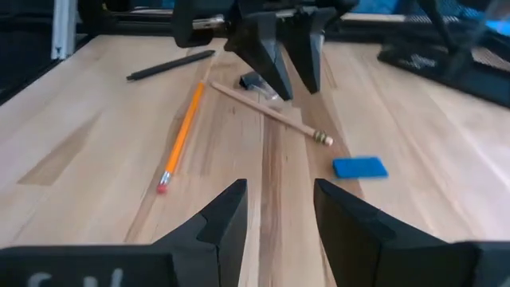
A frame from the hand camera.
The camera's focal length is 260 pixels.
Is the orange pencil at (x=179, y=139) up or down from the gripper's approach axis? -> It's down.
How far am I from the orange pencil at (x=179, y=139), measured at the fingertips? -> 0.179m in a straight line.
